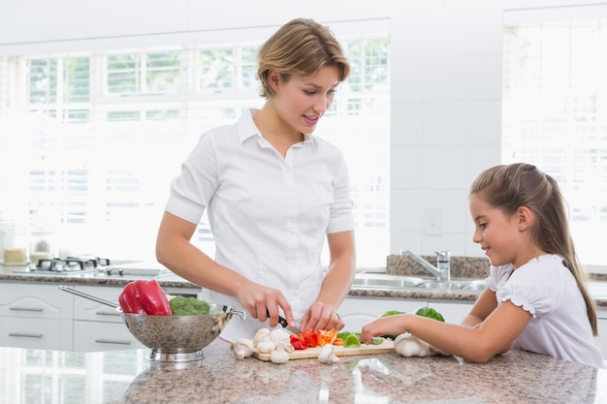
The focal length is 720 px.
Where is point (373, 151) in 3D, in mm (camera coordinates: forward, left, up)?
(3701, -362, 259)

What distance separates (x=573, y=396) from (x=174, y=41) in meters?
3.20

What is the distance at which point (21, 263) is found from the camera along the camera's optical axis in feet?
12.7

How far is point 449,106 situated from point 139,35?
1.75m

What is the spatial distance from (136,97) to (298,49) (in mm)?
2610

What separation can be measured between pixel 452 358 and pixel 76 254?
3101 millimetres

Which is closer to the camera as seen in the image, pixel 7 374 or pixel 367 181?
pixel 7 374

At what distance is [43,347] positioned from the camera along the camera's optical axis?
341cm

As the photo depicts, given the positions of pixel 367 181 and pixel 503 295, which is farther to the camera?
pixel 367 181

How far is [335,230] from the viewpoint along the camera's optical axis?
6.29 feet

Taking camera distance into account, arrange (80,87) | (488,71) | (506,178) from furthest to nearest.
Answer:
(80,87), (488,71), (506,178)

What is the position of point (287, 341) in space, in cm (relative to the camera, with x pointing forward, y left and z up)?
(145, 3, -28)

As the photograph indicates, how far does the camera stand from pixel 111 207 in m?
4.12

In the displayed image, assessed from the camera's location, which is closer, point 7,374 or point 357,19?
point 7,374

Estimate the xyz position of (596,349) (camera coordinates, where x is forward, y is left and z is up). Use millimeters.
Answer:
(1573, -642, -322)

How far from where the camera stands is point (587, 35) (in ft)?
11.3

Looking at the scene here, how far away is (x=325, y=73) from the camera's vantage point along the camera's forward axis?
5.48ft

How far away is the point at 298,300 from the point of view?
5.91ft

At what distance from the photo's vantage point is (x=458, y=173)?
3461 mm

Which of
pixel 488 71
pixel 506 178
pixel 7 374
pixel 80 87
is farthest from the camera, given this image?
pixel 80 87

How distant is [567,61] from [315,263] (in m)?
2.18

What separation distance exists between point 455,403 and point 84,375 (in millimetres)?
670

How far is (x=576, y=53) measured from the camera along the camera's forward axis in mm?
3443
